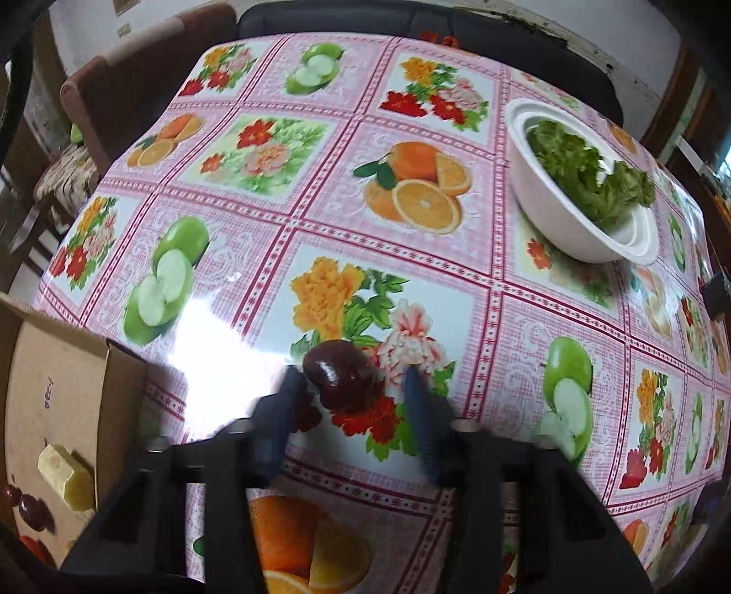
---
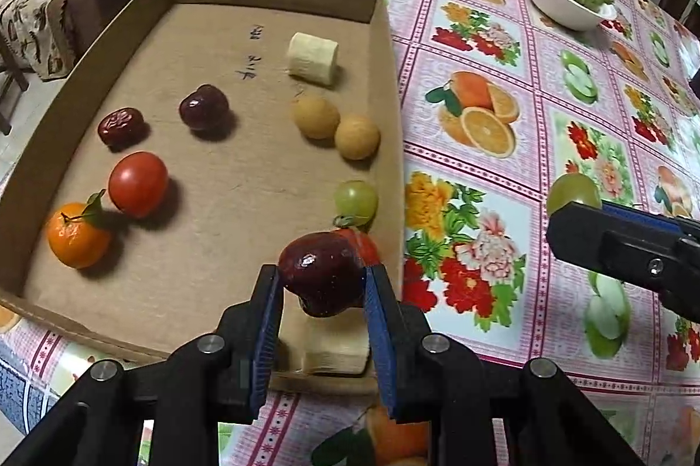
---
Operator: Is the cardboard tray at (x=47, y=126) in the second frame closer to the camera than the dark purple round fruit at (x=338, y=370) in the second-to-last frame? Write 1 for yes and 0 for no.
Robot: 0
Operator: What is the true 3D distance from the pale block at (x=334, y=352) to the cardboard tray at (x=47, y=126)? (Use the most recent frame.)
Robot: 20.4 cm
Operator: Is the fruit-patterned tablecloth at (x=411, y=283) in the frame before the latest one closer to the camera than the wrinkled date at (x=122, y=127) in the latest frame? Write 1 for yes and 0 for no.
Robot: 1
